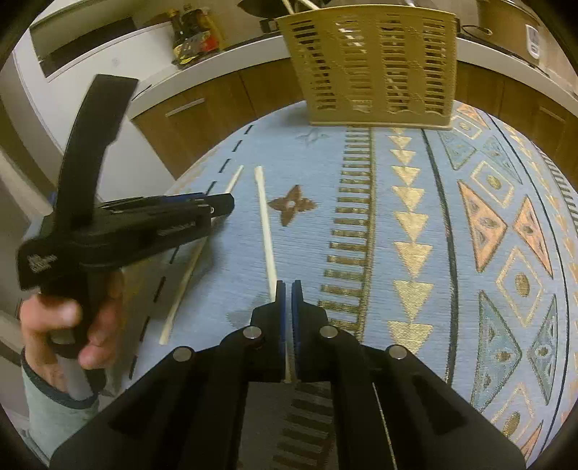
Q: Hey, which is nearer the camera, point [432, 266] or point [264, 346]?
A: Point [264, 346]
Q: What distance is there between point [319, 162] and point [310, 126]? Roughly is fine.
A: 3 inches
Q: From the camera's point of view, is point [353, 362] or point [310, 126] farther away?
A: Point [310, 126]
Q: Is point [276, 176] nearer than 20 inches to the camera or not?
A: Yep
